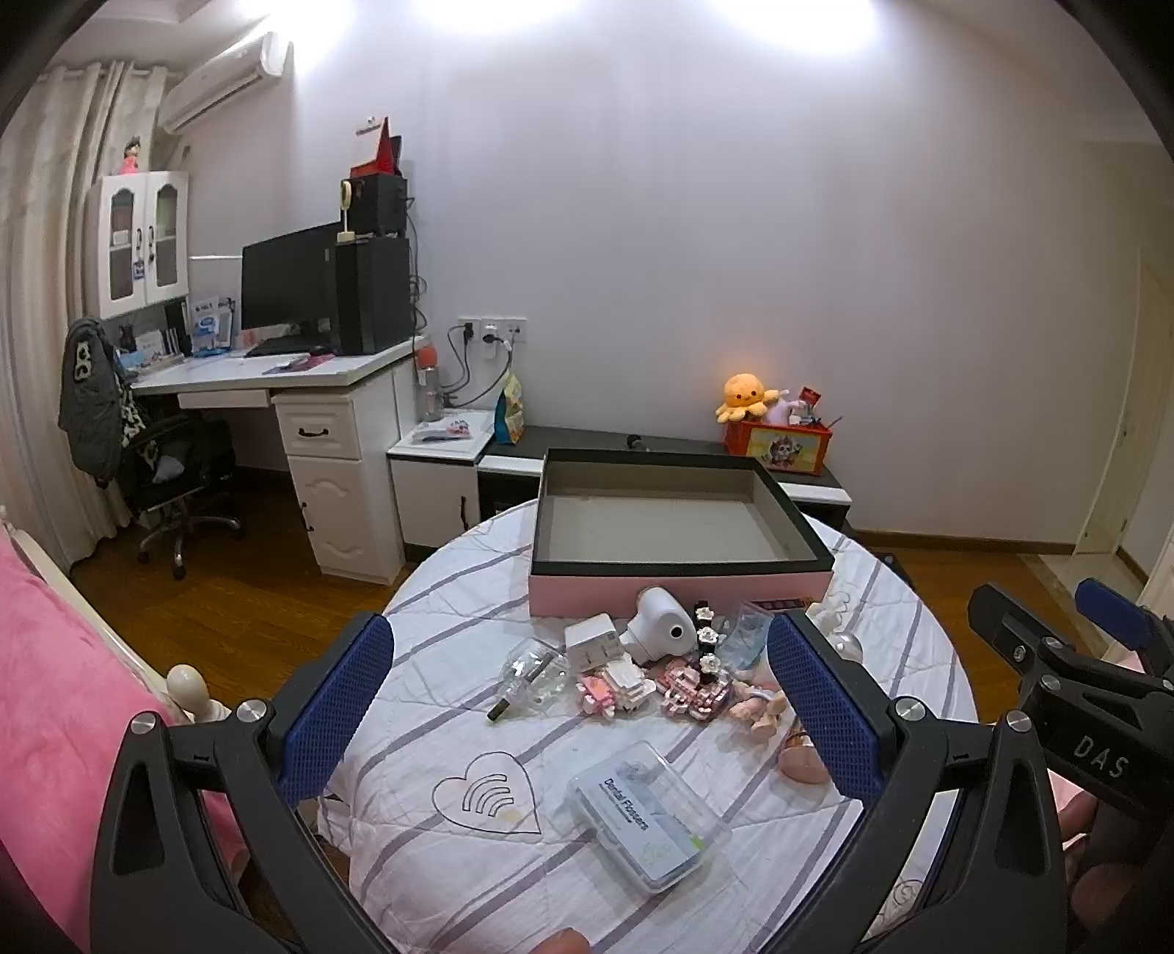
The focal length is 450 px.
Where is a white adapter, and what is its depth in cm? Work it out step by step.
Position in the image: (591, 639)
Endpoints: (566, 654), (618, 634)
Span in pixels = sqrt((618 - 566)**2 + (654 - 634)**2) = 56 px
True span ~ 4.1 cm
Distance from the camera = focal length * true span / span in pixels = 450 * 4.1 / 56 = 32.9 cm
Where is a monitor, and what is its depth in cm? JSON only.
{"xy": [294, 287], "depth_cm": 133.1}
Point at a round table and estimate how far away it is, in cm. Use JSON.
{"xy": [470, 734], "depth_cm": 27.1}
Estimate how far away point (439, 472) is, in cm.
135.2
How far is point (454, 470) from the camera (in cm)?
134.3
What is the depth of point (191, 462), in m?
1.292
